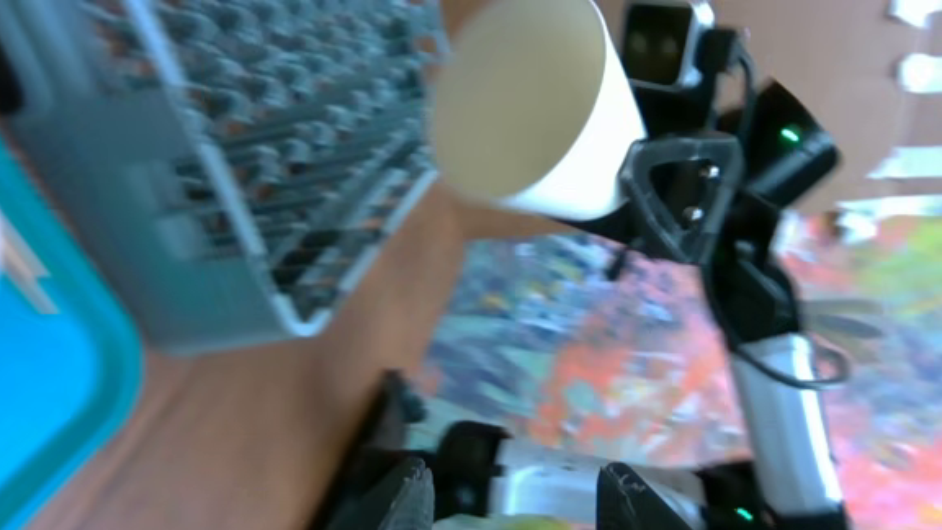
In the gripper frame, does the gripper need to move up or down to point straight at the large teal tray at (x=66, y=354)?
Down.

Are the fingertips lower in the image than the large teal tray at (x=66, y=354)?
Yes.

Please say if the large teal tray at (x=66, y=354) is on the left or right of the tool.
left

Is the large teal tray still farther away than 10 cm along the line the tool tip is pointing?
Yes.

